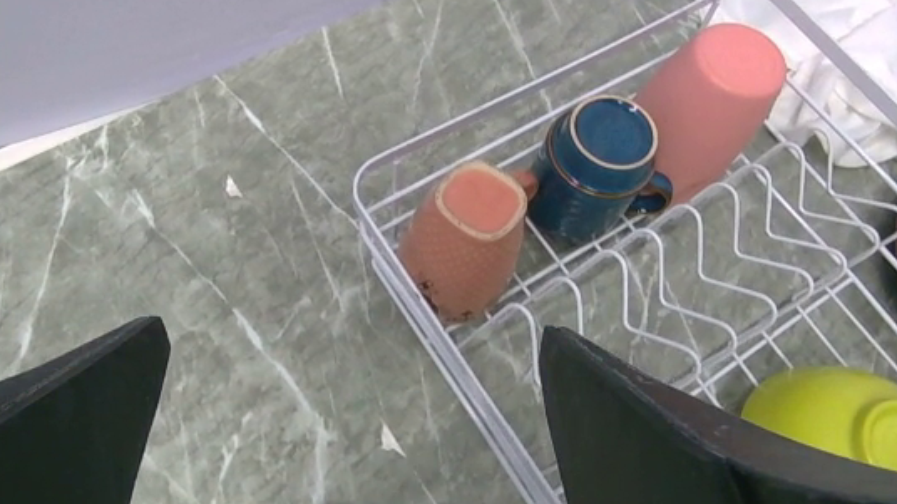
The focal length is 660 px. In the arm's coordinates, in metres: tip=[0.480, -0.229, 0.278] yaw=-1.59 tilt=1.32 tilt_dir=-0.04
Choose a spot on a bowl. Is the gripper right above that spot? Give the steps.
Bowl: at (850, 414)
Spot straight below the gripper: (334, 477)
Offset right in the image ≈ 0.273 m
Offset up in the image ≈ 0.028 m
Image right, in the arm's axes = (cos(yaw), sin(yaw)) = (cos(-1.59), sin(-1.59)) = (-0.019, -1.000)
Image up, in the arm's axes = (-sin(yaw), cos(yaw)) = (1.000, -0.019)
Move = offset right · image right + offset up · image up = 0.273 · (-0.019, -1.000) + 0.028 · (1.000, -0.019) = (0.023, -0.274) m
Target = tip + move = (0.480, -0.229) + (0.023, -0.274) = (0.503, -0.503) m
Length of the move = √(0.023² + (-0.274)²) = 0.275 m
Lined up (within 0.02 m)? 0.275 ≥ 0.02, so no
